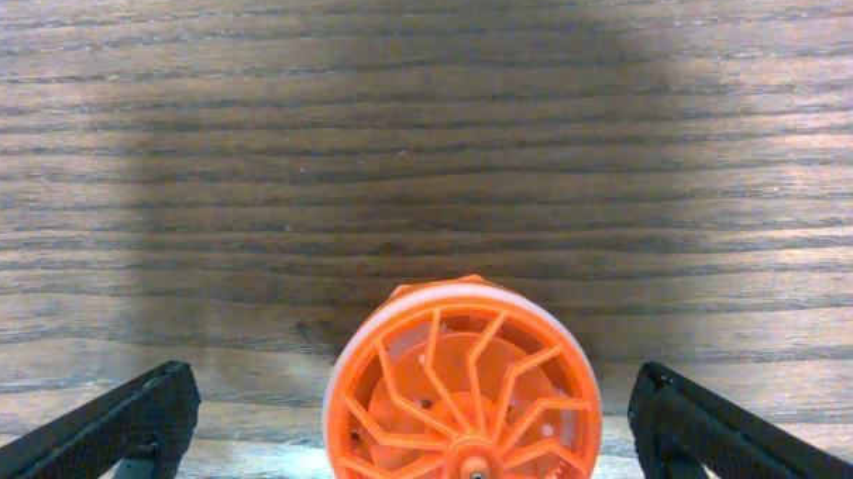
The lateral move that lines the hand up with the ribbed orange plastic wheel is 1 centimeter right.
